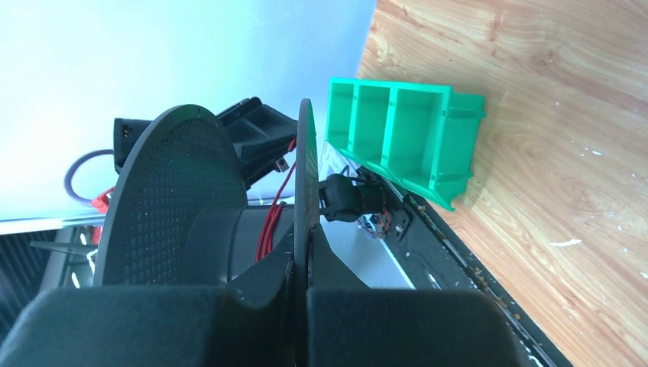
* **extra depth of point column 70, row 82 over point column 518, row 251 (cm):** 21.1
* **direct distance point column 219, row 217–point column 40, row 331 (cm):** 13.6
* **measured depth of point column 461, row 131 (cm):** 45.7
